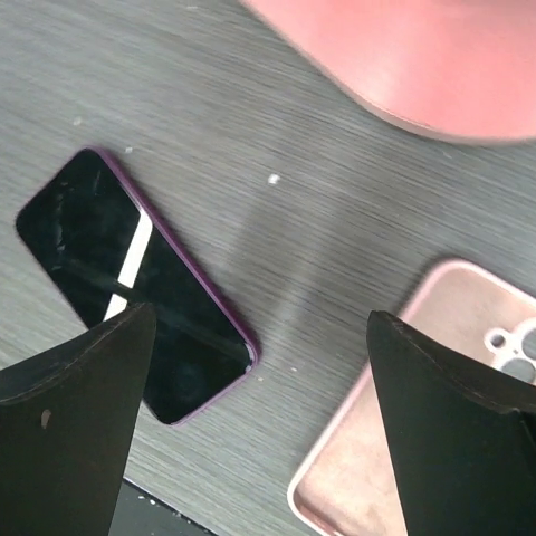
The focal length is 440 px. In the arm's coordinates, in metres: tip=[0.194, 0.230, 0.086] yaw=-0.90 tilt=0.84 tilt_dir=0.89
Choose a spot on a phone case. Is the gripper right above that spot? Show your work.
Phone case: at (474, 313)
Spot straight below the gripper: (294, 295)
Offset right in the image ≈ 0.084 m
Offset up in the image ≈ -0.007 m
Image right, in the arm's axes = (cos(yaw), sin(yaw)) = (cos(-0.90), sin(-0.90)) = (0.622, -0.783)
Image up, in the arm's axes = (-sin(yaw), cos(yaw)) = (0.783, 0.622)
Move = offset right · image right + offset up · image up = 0.084 · (0.622, -0.783) + (-0.007) · (0.783, 0.622) = (0.047, -0.070) m
Goal = tip + move = (0.194, 0.230) + (0.047, -0.070) = (0.241, 0.160) m
Distance to move = √(0.047² + (-0.070)²) = 0.084 m
Lined up (within 0.02 m)? 0.084 ≥ 0.02, so no
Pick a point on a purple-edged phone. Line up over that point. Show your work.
Purple-edged phone: at (92, 229)
Spot straight below the gripper: (294, 295)
Offset right in the image ≈ -0.108 m
Offset up in the image ≈ 0.032 m
Image right, in the arm's axes = (cos(yaw), sin(yaw)) = (cos(-0.90), sin(-0.90)) = (0.622, -0.783)
Image up, in the arm's axes = (-sin(yaw), cos(yaw)) = (0.783, 0.622)
Move = offset right · image right + offset up · image up = -0.108 · (0.622, -0.783) + 0.032 · (0.783, 0.622) = (-0.042, 0.104) m
Goal = tip + move = (0.194, 0.230) + (-0.042, 0.104) = (0.152, 0.334) m
Distance to move = √((-0.042)² + 0.104²) = 0.112 m
Lined up before moving (within 0.02 m)? 0.112 ≥ 0.02, so no
